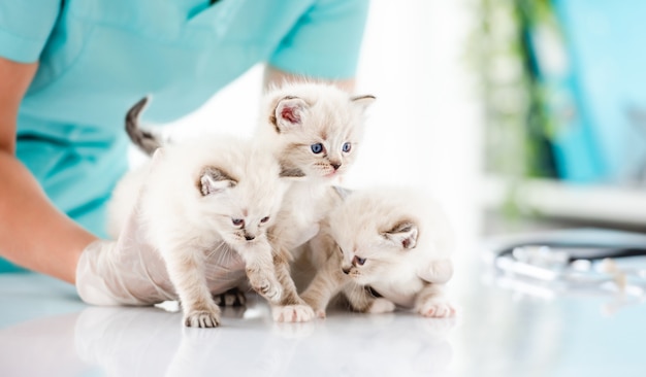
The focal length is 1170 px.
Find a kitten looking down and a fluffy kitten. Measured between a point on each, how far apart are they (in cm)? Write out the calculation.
Kitten looking down: at (203, 212), depth ≈ 97.3 cm
Fluffy kitten: at (313, 157), depth ≈ 101.3 cm
Gap in the image plane ≈ 10.2 cm
Depth gap = 101.3 - 97.3 = 4.0 cm
Distance = √(gap in the image plane² + depth gap²) = √(10.2² + 4.0²) = 11.0 cm
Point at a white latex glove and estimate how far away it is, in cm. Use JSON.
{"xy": [142, 270], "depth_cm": 103.7}
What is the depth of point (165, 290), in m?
1.055
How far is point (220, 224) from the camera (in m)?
0.978
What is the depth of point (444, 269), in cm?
104.8
